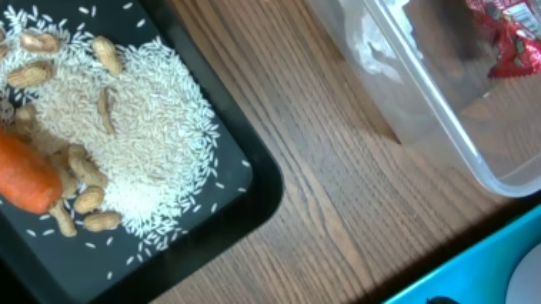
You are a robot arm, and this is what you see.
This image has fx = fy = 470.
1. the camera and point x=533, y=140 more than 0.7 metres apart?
nope
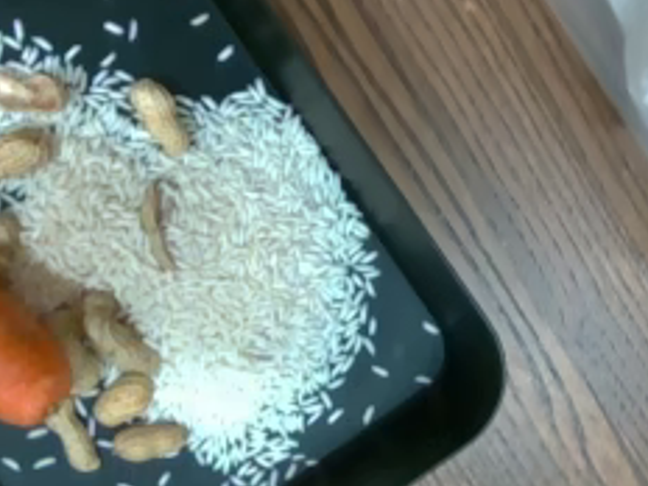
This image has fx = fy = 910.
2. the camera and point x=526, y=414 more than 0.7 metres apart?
nope
